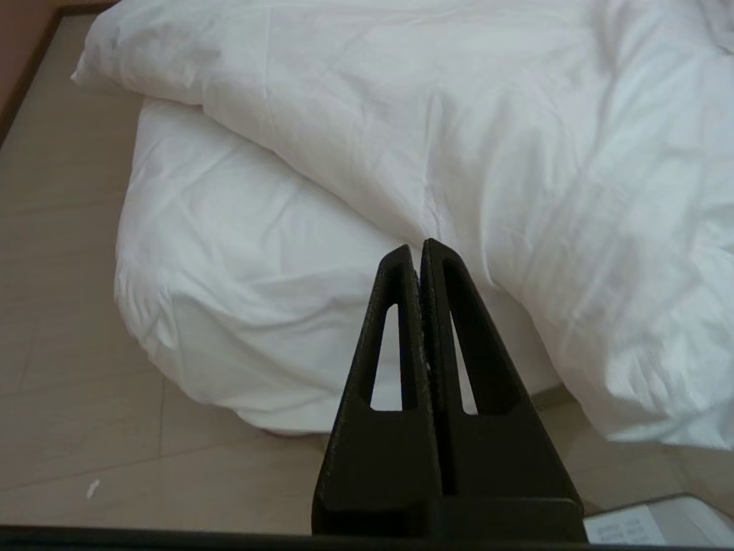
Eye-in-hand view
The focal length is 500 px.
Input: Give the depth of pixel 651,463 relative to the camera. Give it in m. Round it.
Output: ~0.90 meters
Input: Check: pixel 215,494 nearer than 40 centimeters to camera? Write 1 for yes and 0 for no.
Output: 0
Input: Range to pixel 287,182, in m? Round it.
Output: ~0.55 meters
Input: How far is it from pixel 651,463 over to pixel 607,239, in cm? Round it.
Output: ~70 centimeters
